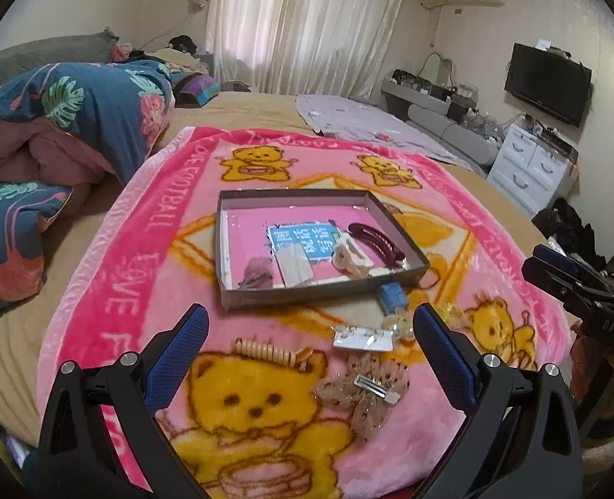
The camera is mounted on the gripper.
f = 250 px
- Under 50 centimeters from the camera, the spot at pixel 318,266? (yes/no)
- Yes.
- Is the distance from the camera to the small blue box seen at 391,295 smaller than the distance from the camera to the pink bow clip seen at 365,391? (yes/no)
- No.
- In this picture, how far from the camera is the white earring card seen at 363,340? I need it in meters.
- 0.258 meters.
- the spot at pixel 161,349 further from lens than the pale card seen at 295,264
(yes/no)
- No.
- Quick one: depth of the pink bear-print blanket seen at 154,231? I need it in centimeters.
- 37.0 centimeters.
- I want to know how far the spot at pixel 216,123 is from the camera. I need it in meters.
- 0.866 meters.
